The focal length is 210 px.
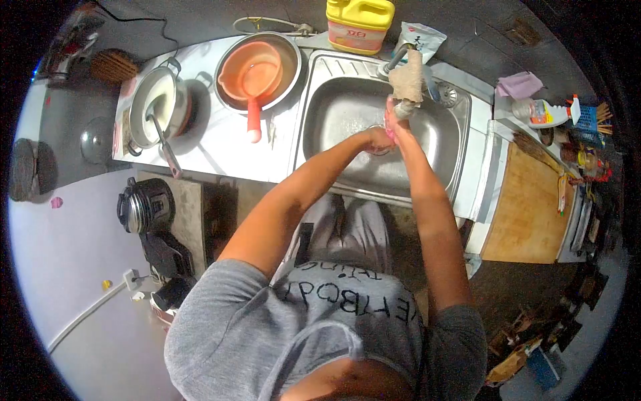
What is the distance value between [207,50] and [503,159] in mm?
1132

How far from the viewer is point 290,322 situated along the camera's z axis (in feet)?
0.582

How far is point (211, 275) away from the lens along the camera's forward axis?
7.46 inches

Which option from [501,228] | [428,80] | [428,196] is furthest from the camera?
[501,228]

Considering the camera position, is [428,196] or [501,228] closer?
[428,196]

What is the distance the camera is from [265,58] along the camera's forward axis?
47.6 centimetres

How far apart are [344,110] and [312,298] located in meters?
0.634

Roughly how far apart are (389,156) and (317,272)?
563 mm

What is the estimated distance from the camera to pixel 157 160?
1.986ft

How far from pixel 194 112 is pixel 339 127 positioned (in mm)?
523

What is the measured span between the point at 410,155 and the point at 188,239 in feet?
3.725

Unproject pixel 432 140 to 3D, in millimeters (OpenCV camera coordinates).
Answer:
(391, -215, 636)

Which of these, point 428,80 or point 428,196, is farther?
point 428,80

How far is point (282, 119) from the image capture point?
554mm

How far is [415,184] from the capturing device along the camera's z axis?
1.268 feet

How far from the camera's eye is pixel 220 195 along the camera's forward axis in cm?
132.8

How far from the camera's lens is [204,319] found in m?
0.143

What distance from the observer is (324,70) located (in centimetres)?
50.4

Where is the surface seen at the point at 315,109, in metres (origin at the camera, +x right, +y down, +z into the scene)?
(-0.022, -0.280, 0.584)

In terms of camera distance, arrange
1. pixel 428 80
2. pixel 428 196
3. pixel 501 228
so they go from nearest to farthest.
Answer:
pixel 428 196
pixel 428 80
pixel 501 228

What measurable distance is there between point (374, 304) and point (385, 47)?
0.584 metres

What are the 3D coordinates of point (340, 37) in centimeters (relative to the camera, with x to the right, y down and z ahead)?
(4.3, -41.2, 39.8)
